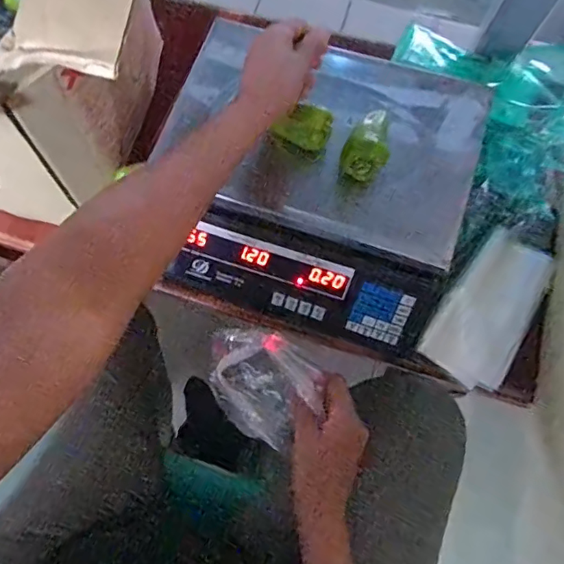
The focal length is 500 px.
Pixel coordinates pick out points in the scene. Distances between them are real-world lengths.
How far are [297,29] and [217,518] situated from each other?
0.453m

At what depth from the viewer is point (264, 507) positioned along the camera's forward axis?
457 millimetres

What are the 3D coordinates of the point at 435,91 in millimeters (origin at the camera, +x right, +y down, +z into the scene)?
(173, -218, 581)

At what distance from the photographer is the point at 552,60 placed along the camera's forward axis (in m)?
0.677

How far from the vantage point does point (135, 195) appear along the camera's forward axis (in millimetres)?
321

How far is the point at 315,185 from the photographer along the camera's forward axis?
0.547 m

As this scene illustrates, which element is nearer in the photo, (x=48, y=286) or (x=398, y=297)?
(x=48, y=286)

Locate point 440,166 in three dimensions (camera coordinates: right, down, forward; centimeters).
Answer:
(17.0, -12.6, 55.7)

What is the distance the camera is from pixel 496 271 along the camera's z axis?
2.083 feet

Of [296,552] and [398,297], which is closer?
[296,552]

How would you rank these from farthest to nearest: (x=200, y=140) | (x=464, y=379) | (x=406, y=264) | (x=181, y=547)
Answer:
(x=464, y=379) → (x=406, y=264) → (x=181, y=547) → (x=200, y=140)

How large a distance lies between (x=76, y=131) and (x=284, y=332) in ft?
1.043

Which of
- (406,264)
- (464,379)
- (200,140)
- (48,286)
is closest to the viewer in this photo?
(48,286)

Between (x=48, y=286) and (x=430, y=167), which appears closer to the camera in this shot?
(x=48, y=286)

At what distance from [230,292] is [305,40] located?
28.4 cm

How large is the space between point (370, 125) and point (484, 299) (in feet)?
0.828

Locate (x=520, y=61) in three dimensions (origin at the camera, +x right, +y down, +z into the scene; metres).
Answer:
(0.315, -0.295, 0.688)

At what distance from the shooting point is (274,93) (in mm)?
445

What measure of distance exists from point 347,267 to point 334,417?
159 millimetres

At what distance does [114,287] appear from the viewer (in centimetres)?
30.7

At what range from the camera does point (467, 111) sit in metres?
0.579

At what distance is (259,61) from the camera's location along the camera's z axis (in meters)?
0.440

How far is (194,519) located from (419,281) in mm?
316
